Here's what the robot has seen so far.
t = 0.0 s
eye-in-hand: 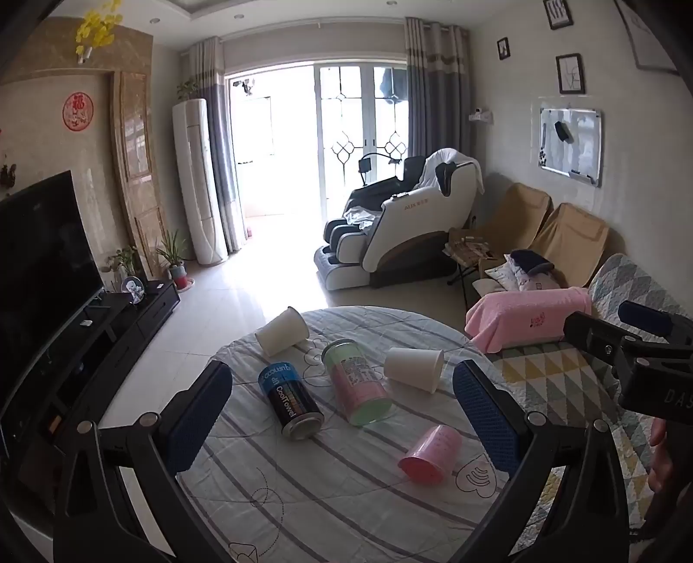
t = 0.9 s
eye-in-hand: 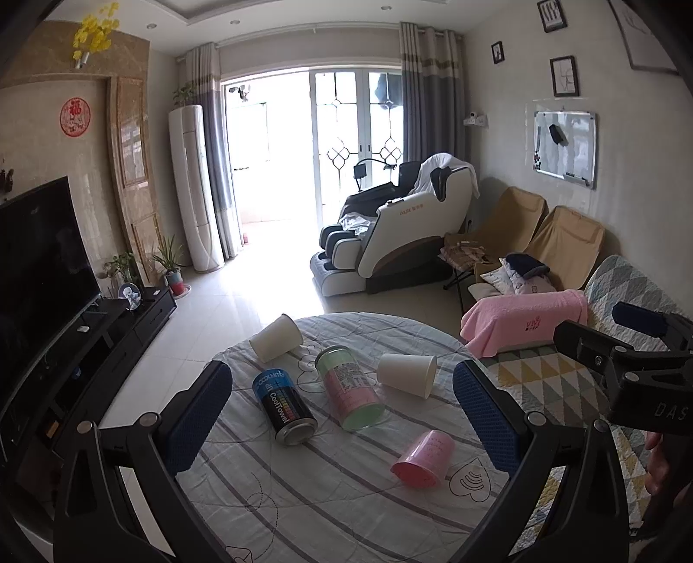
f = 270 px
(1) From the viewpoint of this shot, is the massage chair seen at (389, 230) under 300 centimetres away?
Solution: Yep
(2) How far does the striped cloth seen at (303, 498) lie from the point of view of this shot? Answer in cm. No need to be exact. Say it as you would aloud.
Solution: Twenty-six centimetres
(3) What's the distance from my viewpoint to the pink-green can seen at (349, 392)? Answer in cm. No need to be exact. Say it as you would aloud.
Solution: Thirty-six centimetres
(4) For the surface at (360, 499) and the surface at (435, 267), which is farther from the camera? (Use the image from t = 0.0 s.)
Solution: The surface at (435, 267)
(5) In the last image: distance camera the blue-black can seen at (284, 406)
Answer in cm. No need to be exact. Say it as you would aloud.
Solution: Thirty-four centimetres
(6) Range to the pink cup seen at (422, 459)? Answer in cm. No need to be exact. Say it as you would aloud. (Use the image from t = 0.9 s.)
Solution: Twenty-five centimetres
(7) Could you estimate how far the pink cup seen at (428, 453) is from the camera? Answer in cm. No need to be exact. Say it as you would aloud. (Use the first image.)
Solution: Twenty-six centimetres
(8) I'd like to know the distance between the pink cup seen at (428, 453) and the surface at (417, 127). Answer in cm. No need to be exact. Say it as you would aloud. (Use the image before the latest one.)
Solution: Two hundred sixty-nine centimetres
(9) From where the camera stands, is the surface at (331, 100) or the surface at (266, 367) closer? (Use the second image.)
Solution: The surface at (266, 367)
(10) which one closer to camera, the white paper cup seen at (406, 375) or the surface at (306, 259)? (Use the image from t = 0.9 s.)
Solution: The white paper cup seen at (406, 375)
